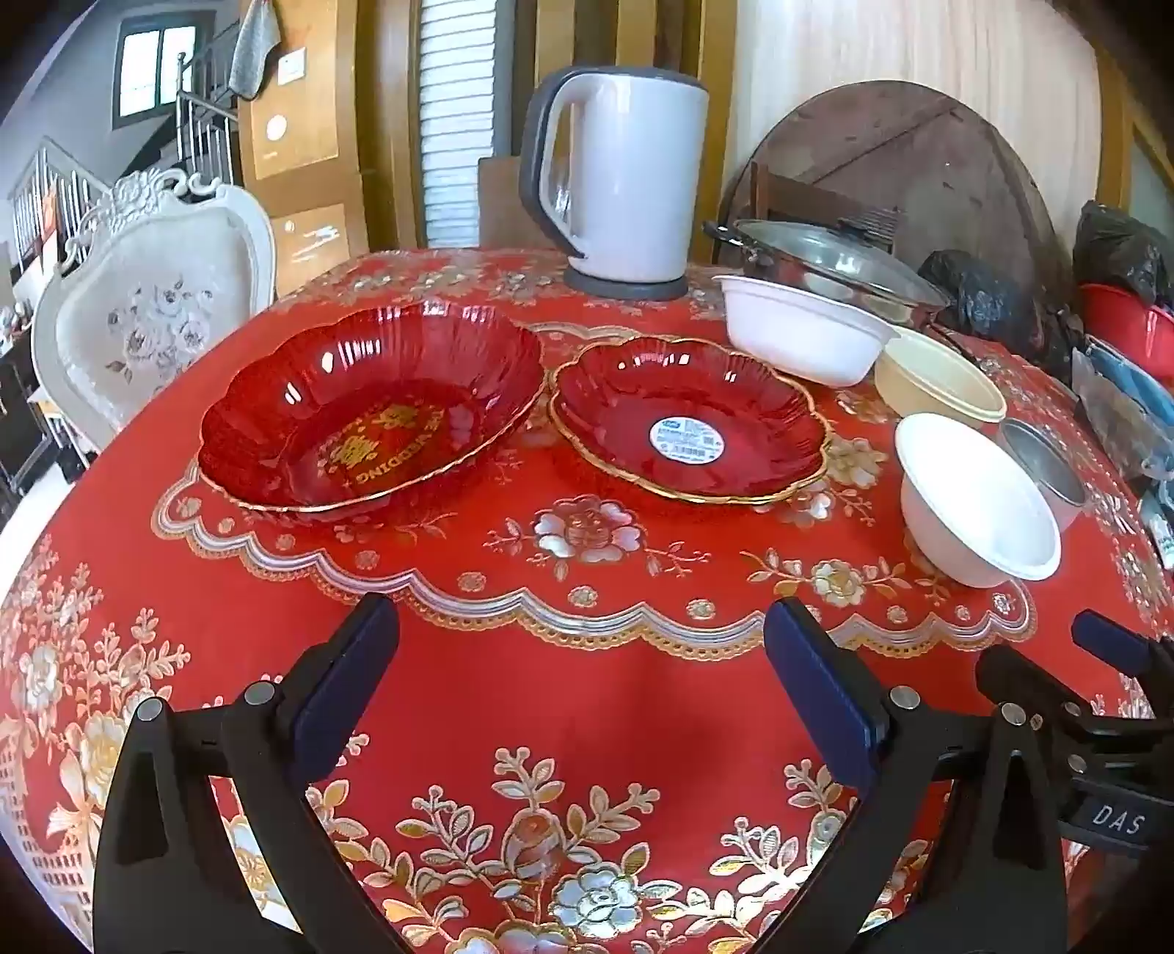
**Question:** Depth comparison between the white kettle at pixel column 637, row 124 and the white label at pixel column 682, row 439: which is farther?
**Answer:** I think the white kettle.

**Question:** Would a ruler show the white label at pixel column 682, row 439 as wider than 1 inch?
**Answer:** Yes

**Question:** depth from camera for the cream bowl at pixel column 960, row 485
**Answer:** Close to 23.3 centimeters.

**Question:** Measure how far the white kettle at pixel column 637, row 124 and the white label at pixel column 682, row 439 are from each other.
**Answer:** The distance is about 30.0 centimeters.

